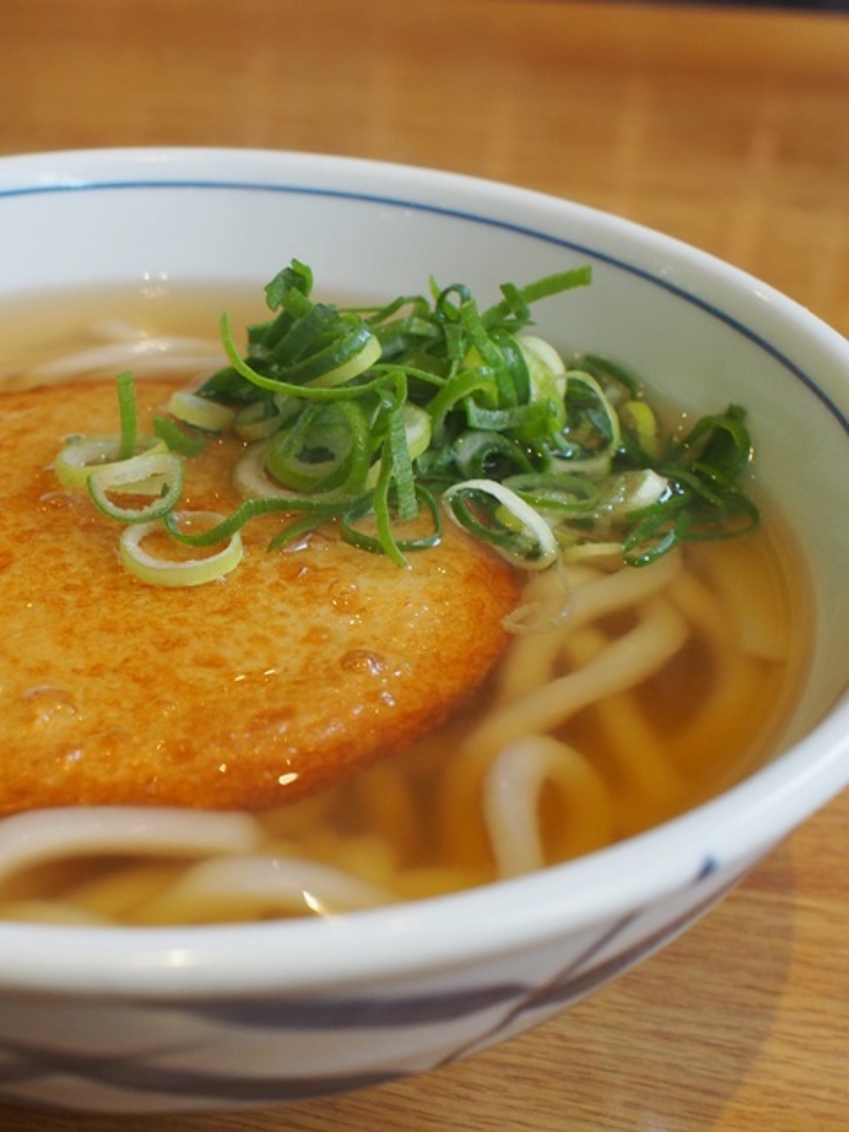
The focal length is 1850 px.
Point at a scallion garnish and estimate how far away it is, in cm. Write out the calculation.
Pixel: (421, 435)
Edge pixels: (66, 446), (750, 446)
Size in the image = 750 - 66 = 684 px
Physical size ~ 9.0 cm
Distance = focal length * physical size / size in the image = 1850 * 9.0 / 684 = 24.3 cm
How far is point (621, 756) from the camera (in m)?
0.217
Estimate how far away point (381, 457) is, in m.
0.231
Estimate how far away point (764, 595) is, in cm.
24.0
